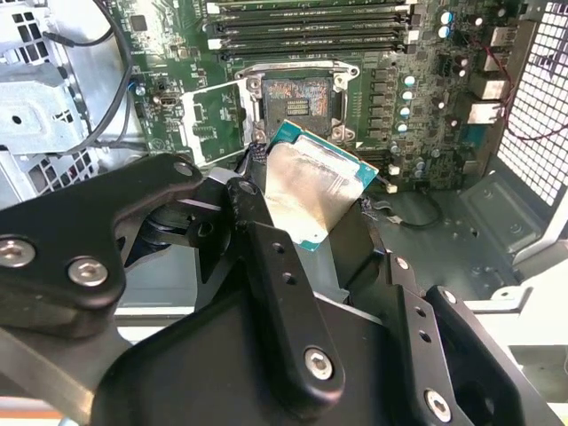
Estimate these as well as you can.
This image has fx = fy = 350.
is point <207, 110> behind point <322, 224> depth-wise
Return JSON.

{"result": true}

Which one is closer up, point <265, 290> or point <29, 138>? Return JSON.

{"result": "point <265, 290>"}

does the camera sit more than 100 millimetres from point <280, 204>
Return JSON.

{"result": true}

